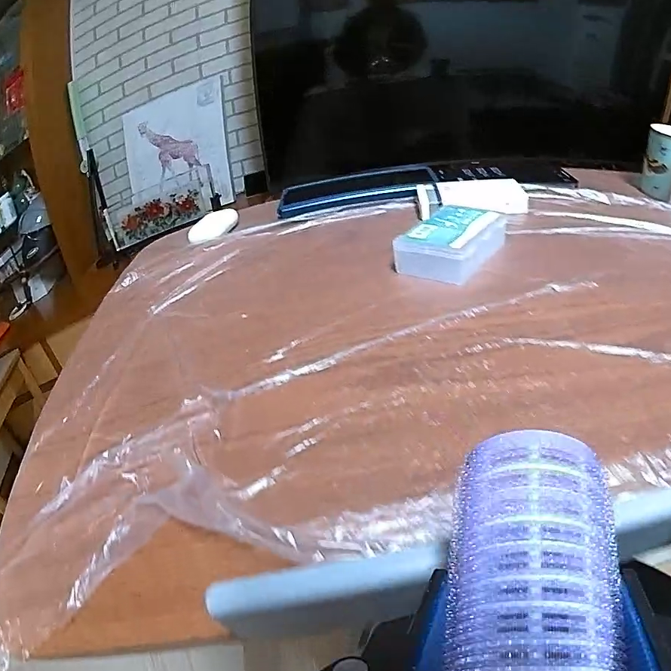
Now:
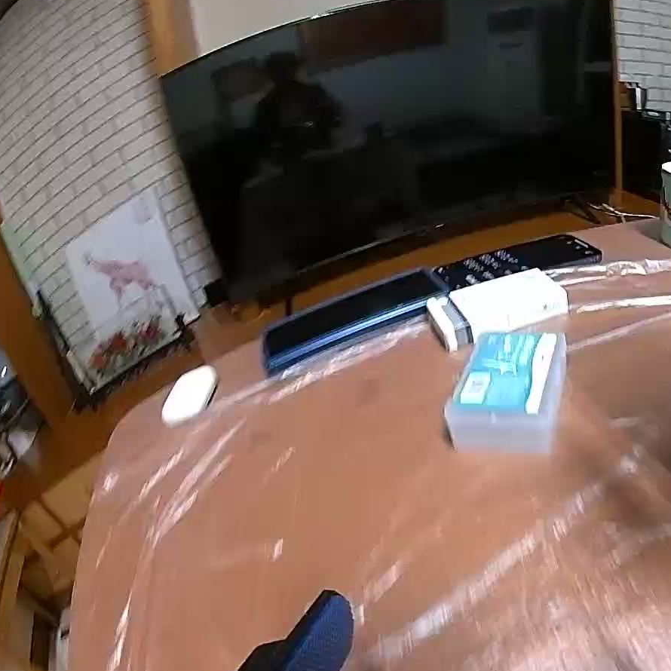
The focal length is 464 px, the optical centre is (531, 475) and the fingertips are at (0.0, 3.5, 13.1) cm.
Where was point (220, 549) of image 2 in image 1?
[201, 316]
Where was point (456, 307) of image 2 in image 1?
[437, 191]
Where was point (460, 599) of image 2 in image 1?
[355, 352]
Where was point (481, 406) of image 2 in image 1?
[420, 241]
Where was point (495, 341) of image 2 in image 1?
[452, 210]
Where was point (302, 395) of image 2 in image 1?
[300, 234]
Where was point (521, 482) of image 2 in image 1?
[433, 296]
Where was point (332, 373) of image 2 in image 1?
[328, 223]
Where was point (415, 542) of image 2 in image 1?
[340, 319]
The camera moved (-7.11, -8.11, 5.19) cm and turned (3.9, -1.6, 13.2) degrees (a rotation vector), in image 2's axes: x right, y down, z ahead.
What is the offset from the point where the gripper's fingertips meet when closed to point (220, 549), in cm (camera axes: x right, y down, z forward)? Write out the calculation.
Same point in image 1: (201, 316)
Lens distortion: too large to triangulate
Depth by eye: about 21.2 cm
Right of the camera: about -17.2 cm
Down from the camera: about 4.1 cm
Offset = (right, down, depth) - fingertips = (-17.2, 4.1, 21.2) - (0.0, 3.5, 13.1) = (-17.2, 0.6, 8.1) cm
Would closing now pinch that exact spot? no
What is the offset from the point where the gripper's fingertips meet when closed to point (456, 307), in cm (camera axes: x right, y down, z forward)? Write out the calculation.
Same point in image 1: (437, 191)
Lens distortion: too large to triangulate
Depth by eye: about 31.5 cm
Right of the camera: about -5.4 cm
Down from the camera: about -12.1 cm
Offset = (right, down, depth) - fingertips = (-5.4, -12.1, 31.5) - (0.0, 3.5, 13.1) = (-5.4, -15.6, 18.4) cm
Would closing now pinch that exact spot? no
